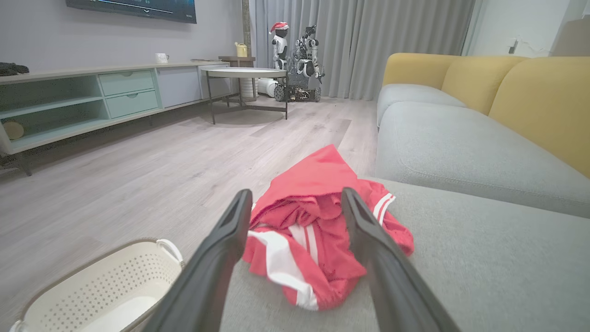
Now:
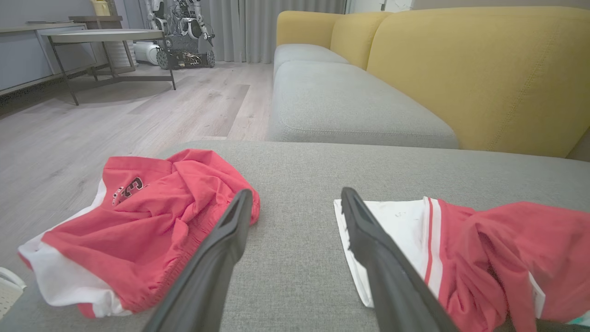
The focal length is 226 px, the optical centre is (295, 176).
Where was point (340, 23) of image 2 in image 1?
[456, 65]
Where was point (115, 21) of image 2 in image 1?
[250, 61]
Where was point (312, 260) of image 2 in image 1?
[473, 311]
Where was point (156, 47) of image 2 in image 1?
[275, 82]
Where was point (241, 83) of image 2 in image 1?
[343, 117]
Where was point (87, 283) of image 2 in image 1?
[293, 273]
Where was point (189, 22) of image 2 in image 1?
[305, 63]
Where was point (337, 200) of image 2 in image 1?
[492, 257]
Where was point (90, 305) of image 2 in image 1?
[295, 291]
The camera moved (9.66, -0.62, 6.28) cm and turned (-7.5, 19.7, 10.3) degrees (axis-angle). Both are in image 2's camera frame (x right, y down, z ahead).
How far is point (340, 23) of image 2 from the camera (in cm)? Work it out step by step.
Match in image 1: (456, 65)
Lens distortion: small
Without the rotation = (456, 65) rotated by (7.5, -19.7, -10.3) degrees = (345, 27)
Shift in x = 345 - 340 = 5 px, too small to triangulate
Depth by eye ≈ 216.2 cm
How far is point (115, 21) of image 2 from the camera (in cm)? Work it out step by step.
Match in image 1: (250, 61)
Lens distortion: too large to triangulate
Depth by eye ≈ 225.2 cm
